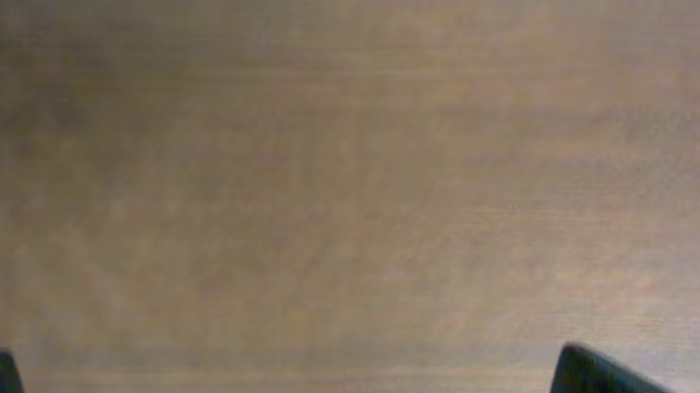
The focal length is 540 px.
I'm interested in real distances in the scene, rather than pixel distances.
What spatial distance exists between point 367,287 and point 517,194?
0.288ft

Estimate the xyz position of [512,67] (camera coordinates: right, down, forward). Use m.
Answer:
(0.084, -0.068, 0.293)

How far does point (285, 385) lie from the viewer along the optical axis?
10.24 inches

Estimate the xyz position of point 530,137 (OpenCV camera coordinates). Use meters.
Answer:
(0.091, -0.030, 0.284)

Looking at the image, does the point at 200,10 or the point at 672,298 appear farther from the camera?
the point at 200,10

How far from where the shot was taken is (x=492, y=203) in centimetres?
27.8

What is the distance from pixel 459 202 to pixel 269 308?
10.9 cm

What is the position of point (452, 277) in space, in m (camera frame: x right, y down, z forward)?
(0.049, 0.039, 0.270)

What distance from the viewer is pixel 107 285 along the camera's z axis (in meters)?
0.270

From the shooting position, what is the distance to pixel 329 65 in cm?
29.4

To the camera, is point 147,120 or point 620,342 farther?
point 147,120

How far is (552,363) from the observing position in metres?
0.261

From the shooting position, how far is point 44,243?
27.5cm

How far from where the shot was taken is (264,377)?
0.261 m

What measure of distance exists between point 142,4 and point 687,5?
29.8 centimetres

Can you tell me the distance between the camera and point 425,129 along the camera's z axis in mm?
286

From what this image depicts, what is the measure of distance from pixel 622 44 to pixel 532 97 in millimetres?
55

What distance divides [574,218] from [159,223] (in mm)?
209

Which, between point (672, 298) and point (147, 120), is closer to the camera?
point (672, 298)

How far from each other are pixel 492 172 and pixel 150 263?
0.181m

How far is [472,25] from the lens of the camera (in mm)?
298
